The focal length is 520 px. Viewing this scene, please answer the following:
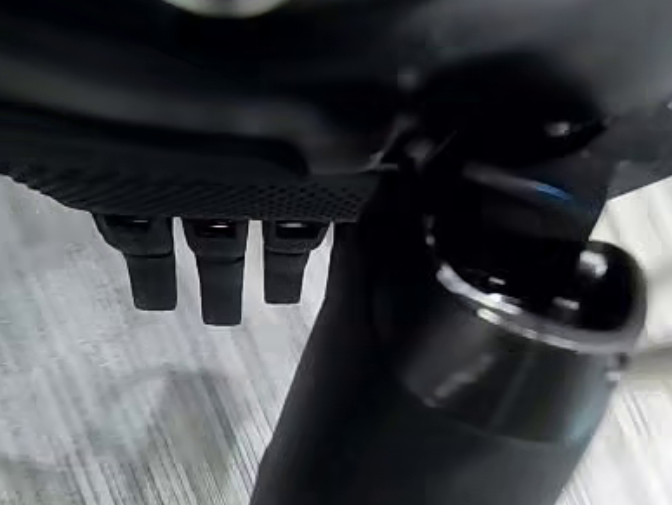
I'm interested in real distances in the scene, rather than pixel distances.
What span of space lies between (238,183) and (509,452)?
0.05m

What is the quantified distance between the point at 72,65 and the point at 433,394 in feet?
0.17

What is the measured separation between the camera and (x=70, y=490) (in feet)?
1.65

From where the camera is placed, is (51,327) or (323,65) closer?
(323,65)

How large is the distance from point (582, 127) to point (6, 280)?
0.61 metres

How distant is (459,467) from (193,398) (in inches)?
20.75

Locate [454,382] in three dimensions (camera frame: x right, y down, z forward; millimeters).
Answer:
(14, 16, 64)

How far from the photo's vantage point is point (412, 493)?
2.69 inches

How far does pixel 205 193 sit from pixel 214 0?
28mm

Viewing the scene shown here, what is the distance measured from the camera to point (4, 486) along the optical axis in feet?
1.61

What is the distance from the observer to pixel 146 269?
5.30 inches

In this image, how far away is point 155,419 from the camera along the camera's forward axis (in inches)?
21.08

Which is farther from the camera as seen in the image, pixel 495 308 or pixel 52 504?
pixel 52 504

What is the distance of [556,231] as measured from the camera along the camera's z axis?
6.4cm

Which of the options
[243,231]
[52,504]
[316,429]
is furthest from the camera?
[52,504]

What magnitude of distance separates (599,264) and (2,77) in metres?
0.07

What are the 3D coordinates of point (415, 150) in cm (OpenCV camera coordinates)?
(0.9, -1.2, 6.4)

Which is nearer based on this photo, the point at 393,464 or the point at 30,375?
the point at 393,464

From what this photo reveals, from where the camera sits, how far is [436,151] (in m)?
0.07

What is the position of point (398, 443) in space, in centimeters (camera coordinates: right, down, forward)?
(0.8, 2.5, 6.7)

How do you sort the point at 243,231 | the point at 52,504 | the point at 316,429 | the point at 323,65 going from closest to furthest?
the point at 323,65 < the point at 316,429 < the point at 243,231 < the point at 52,504

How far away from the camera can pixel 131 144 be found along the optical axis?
58 millimetres

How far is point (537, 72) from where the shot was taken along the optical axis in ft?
0.19
